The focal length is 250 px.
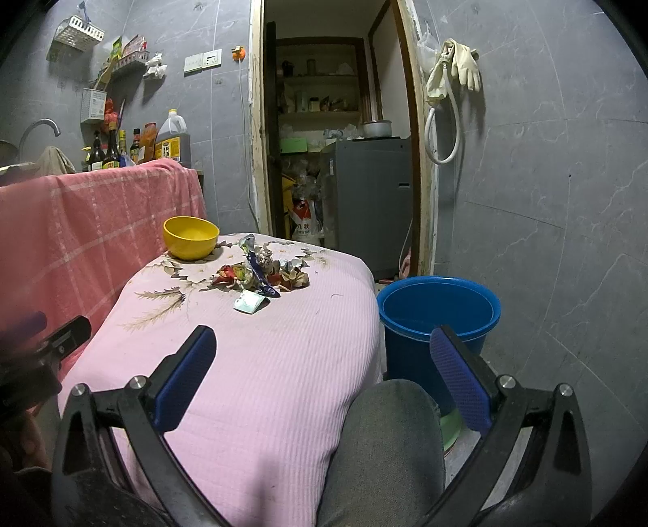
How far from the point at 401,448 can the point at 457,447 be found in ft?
1.784

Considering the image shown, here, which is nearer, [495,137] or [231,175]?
[495,137]

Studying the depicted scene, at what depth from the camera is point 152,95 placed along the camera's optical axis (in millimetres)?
728

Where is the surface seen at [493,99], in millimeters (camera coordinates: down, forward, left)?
(-544, 567, -596)

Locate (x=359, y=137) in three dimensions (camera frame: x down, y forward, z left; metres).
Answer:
(-1.087, 2.041, -0.355)

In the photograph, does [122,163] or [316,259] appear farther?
[122,163]

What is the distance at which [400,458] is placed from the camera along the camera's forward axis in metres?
0.139

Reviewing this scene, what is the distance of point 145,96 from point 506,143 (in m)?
1.434

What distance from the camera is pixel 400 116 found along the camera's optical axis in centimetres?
143.4

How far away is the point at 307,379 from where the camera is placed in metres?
0.229

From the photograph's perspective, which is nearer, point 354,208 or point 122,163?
point 122,163

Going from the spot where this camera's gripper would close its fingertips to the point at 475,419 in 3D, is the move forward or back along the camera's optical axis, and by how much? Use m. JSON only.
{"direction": "back", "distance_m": 0.071}

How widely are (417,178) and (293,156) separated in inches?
48.90

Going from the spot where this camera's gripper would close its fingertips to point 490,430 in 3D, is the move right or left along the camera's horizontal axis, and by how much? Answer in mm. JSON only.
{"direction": "right", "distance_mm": 46}

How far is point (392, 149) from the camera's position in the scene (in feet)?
4.132

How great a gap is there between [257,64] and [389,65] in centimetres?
119.6

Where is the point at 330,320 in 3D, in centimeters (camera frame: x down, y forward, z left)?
(8.7, 33.8, -1.5)

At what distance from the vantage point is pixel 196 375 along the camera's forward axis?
0.279ft

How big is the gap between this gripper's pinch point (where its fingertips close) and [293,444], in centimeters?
12.3

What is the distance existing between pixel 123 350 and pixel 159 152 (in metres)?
0.748

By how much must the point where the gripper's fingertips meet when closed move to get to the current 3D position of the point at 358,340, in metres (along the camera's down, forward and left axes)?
(0.072, 0.183, -0.050)

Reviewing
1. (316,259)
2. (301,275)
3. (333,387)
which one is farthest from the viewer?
(316,259)

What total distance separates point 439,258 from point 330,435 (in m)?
1.042

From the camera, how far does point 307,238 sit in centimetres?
189.6

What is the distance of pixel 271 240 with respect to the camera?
0.624 m

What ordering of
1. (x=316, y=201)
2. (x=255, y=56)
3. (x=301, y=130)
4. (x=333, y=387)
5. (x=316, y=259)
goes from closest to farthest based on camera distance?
(x=333, y=387) < (x=316, y=259) < (x=255, y=56) < (x=316, y=201) < (x=301, y=130)

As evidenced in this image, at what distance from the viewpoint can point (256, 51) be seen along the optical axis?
0.735 meters
